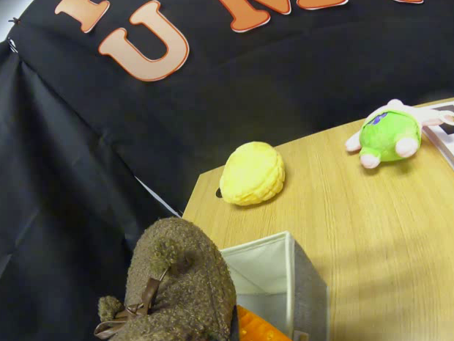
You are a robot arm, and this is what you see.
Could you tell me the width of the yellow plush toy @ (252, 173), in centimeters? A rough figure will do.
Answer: approximately 14 cm
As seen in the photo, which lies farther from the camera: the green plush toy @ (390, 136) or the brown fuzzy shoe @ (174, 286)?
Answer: the green plush toy
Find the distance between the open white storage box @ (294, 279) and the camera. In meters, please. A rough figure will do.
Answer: approximately 0.20 m
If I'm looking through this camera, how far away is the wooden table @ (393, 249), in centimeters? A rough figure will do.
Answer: approximately 30 cm
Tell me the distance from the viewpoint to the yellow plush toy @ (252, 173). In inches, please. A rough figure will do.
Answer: approximately 20 in
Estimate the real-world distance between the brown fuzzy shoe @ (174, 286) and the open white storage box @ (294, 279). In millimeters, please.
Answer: approximately 116 mm
